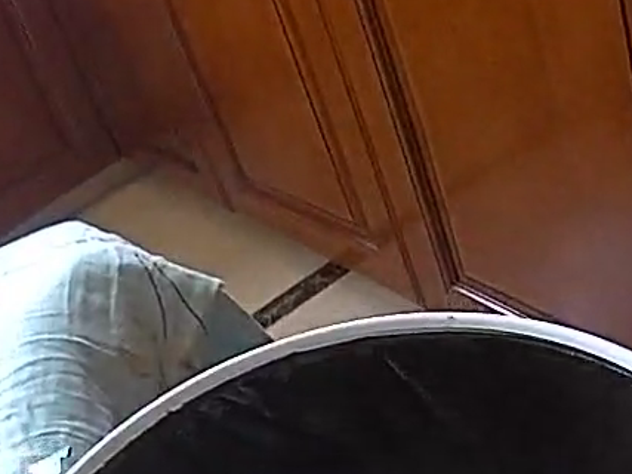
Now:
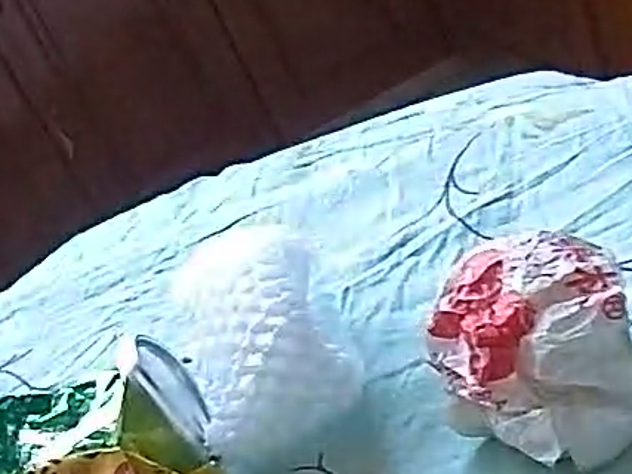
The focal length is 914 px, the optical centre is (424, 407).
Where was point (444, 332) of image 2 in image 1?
out of view
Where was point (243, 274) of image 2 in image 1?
out of view
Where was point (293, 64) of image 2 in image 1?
out of view
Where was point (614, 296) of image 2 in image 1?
out of view
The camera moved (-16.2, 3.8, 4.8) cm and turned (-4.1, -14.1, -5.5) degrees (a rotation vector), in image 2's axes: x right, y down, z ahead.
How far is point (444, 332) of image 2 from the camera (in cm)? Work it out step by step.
Match in image 1: out of view, so can't triangulate
Depth ≈ 24.9 cm
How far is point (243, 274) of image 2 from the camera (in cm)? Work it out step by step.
Match in image 1: out of view, so can't triangulate
Depth ≈ 27.5 cm
